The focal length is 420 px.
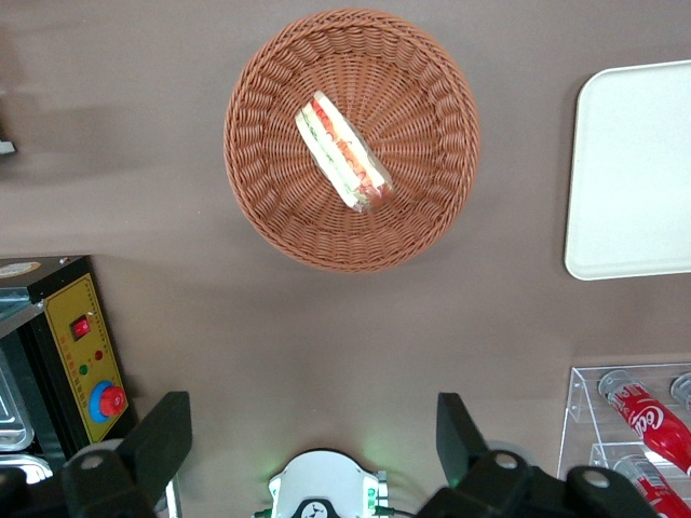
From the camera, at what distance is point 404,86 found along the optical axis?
49.1 centimetres

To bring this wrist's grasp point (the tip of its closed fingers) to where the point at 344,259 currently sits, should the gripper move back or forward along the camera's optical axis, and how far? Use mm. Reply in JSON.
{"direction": "forward", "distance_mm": 371}

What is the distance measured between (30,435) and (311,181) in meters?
0.481

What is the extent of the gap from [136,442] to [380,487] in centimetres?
70.1

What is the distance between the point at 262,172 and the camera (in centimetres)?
52.7

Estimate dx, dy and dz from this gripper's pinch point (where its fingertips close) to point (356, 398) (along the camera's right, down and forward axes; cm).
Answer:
(2.5, 16.1, 50.1)

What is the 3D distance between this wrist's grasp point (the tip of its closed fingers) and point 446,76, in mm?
396

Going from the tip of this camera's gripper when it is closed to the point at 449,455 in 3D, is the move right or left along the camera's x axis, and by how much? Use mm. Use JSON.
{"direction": "right", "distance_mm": 43}

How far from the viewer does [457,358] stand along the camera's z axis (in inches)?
24.88

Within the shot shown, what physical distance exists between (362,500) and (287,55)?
2.095ft

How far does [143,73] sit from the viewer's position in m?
0.509

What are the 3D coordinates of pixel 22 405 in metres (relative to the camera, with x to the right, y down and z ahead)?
(-0.405, 0.174, 0.517)

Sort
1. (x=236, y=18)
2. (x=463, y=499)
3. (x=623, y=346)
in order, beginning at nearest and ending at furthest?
(x=463, y=499), (x=236, y=18), (x=623, y=346)

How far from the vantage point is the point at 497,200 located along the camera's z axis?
0.546m

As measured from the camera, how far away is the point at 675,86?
0.492 m

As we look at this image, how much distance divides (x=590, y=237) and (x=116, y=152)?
0.637m

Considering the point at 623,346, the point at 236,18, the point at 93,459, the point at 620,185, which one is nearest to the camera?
the point at 93,459

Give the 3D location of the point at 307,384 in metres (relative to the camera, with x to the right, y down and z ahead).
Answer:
(-0.065, 0.189, 0.659)

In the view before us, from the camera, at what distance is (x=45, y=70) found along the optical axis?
0.512m

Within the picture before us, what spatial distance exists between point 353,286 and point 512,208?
0.238m

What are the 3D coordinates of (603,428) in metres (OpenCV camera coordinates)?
(0.407, 0.263, 0.664)

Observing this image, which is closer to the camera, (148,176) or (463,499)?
(463,499)

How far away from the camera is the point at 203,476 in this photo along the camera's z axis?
73.6cm

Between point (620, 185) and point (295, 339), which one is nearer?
point (620, 185)

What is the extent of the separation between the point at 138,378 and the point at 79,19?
50.2 cm

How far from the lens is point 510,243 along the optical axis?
0.566 meters

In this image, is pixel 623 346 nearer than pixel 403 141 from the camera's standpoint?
No
